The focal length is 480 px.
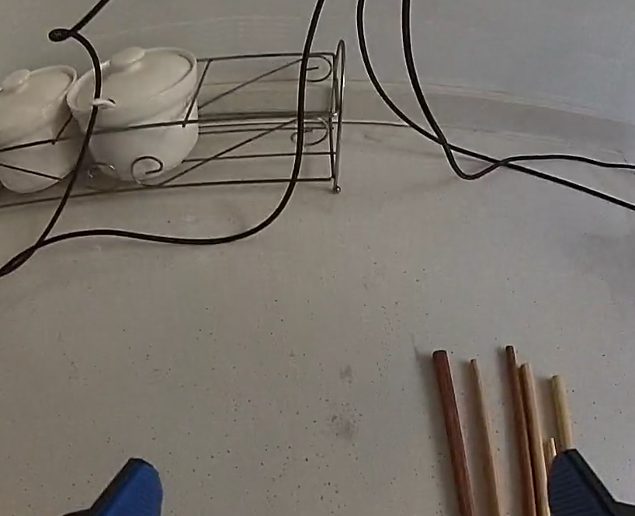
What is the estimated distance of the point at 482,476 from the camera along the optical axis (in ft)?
0.687

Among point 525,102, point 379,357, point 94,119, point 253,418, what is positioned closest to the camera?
point 253,418

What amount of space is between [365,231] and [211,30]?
0.684 ft

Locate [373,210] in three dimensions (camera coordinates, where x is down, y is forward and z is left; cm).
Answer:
(-3.4, 33.7, -3.9)

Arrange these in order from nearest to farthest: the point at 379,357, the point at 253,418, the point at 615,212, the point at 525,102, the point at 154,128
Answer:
the point at 253,418 → the point at 379,357 → the point at 154,128 → the point at 615,212 → the point at 525,102

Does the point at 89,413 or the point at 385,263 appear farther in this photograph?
the point at 385,263

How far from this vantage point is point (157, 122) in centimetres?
30.1

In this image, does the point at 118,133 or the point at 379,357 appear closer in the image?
the point at 379,357

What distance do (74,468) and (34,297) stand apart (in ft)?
0.434

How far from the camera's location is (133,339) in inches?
10.49

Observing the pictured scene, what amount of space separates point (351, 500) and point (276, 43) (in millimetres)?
334

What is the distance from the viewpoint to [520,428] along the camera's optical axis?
224mm

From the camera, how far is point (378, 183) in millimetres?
357

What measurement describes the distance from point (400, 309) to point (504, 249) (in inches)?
3.71

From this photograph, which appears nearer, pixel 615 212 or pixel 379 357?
pixel 379 357

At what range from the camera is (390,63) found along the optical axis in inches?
14.78

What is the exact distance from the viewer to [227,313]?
0.914 ft

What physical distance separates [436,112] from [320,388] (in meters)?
0.272

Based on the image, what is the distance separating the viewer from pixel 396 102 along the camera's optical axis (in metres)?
0.396

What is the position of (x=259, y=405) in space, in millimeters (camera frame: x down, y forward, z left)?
(76, 239, 31)

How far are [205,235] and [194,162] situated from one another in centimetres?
7.7

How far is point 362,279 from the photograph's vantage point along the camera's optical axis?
0.966ft

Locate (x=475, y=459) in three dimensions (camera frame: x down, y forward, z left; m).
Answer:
(0.100, 0.216, -0.079)
